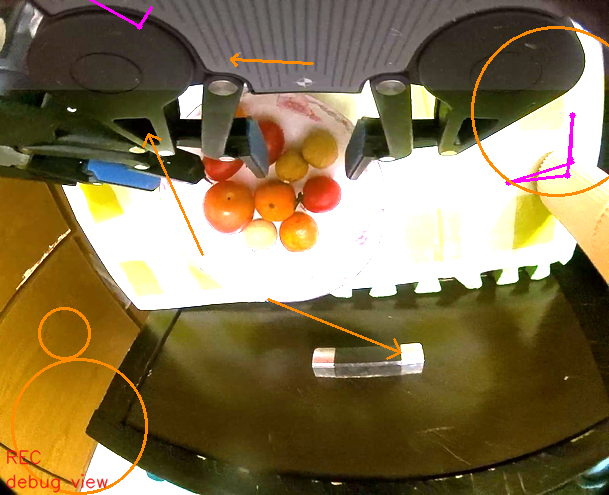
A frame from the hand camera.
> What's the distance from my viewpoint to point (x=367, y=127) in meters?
0.104 meters
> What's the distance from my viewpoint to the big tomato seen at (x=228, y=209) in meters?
0.202 meters
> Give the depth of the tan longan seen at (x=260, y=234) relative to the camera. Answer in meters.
0.224 meters
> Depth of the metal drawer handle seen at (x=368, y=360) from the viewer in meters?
0.202 meters
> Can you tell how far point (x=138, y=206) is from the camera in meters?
0.261 meters
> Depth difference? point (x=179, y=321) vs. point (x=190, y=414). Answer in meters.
0.105 meters
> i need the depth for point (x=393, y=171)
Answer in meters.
0.209 meters
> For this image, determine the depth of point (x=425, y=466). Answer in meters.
0.132 meters
